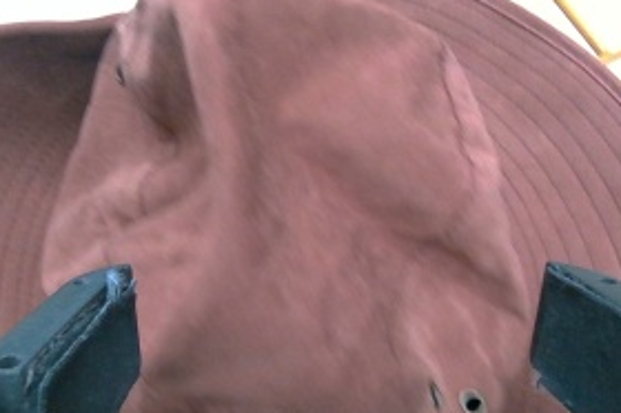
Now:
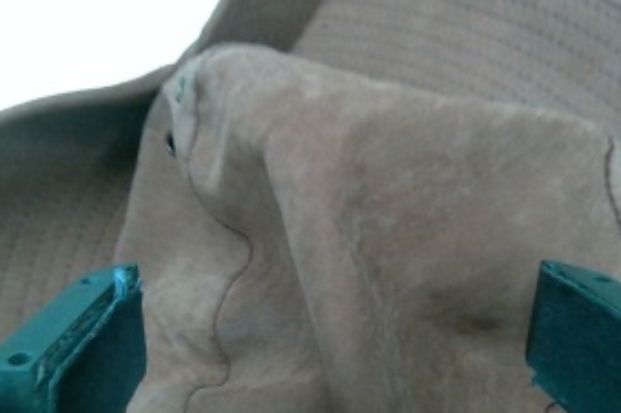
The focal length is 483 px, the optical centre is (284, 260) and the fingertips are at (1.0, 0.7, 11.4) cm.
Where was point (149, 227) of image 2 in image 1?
[98, 145]
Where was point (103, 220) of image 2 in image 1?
[58, 158]
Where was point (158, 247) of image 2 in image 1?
[104, 162]
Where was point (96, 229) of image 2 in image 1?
[52, 164]
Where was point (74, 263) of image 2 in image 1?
[29, 190]
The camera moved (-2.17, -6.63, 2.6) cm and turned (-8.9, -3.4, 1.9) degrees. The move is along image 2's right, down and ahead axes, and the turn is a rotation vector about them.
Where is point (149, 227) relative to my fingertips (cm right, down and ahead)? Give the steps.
Same point in image 1: (98, 145)
Lens distortion: small
Without the rotation = (98, 145) rotated by (8.9, 3.4, -1.9) degrees = (117, 72)
Parallax in y = 72 - 227 = -155 px
Pixels from centre = 72 - 260 = -188 px
Depth = (focal length * move down - pixels from centre * move ahead) / parallax = (483 * (-6.63) - (-188) * 2.6) / (-155) = (-3202.29 - (-488.8)) / (-155) = -2713.49 / (-155) = 17.5 cm
Right of the camera = (x - centre x) * depth / focal length = (149 - 284) * 17.5 / 483 = -4.9 cm
Down from the camera = (y - centre y) * depth / focal length = (227 - 260) * 17.5 / 483 = -1.2 cm
From the fingertips = (right, down, depth) - fingertips = (-4.9, -1.2, 17.5) - (1.0, 0.7, 11.4) = (-5.9, -1.9, 6.1) cm
Is that point where the fingertips would close? no
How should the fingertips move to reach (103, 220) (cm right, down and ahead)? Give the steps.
Same point in image 1: (58, 158)
Lens distortion: small
Without the rotation = (58, 158) rotated by (8.9, 3.4, -1.9) degrees = (78, 88)
Parallax in y = 88 - 220 = -132 px
Pixels from centre = 88 - 260 = -172 px
Depth = (focal length * move down - pixels from centre * move ahead) / parallax = (483 * (-6.63) - (-172) * 2.6) / (-132) = (-3202.29 - (-447.2)) / (-132) = -2755.09 / (-132) = 20.9 cm
Right of the camera = (x - centre x) * depth / focal length = (103 - 284) * 20.9 / 483 = -7.8 cm
Down from the camera = (y - centre y) * depth / focal length = (220 - 260) * 20.9 / 483 = -1.7 cm
From the fingertips = (right, down, depth) - fingertips = (-7.8, -1.7, 20.9) - (1.0, 0.7, 11.4) = (-8.8, -2.4, 9.5) cm
Is that point where the fingertips would close? no
